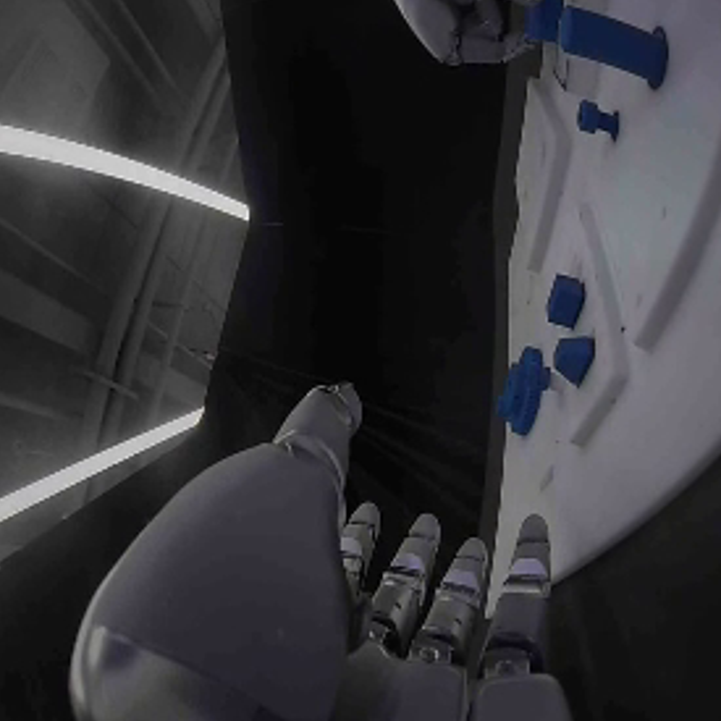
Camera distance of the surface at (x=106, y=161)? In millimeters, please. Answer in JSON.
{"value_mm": 1410}
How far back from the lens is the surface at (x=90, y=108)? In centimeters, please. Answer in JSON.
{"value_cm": 181.9}
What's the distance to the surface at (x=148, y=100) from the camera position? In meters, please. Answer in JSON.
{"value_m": 2.352}
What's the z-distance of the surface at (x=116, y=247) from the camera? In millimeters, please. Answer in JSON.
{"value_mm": 2347}
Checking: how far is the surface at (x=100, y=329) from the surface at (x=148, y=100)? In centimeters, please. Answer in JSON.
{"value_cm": 159.1}
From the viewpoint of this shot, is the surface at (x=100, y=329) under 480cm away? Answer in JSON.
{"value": true}
